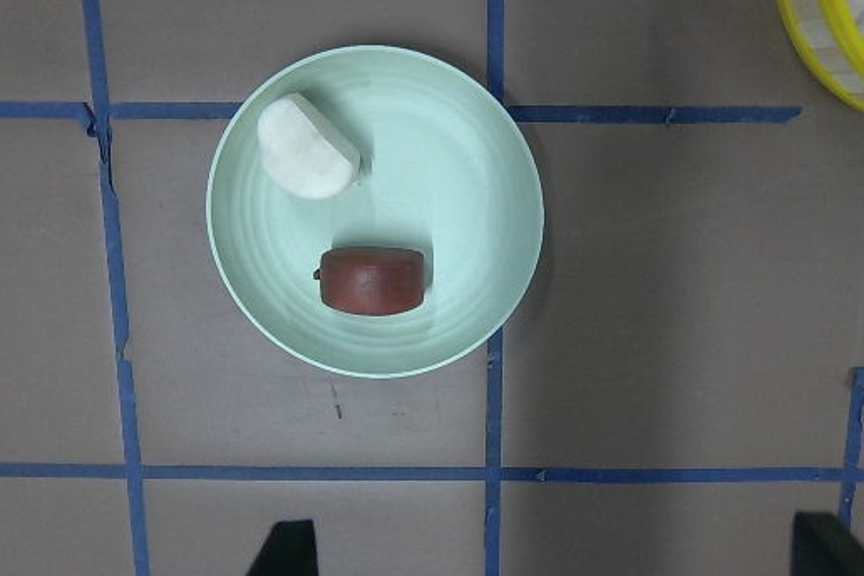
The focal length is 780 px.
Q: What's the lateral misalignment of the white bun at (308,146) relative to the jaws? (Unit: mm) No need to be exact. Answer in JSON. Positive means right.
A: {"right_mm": -120}
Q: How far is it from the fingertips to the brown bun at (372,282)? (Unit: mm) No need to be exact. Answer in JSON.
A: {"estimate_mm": 313}
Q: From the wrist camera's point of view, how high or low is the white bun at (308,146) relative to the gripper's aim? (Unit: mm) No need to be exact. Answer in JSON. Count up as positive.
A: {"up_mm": 90}
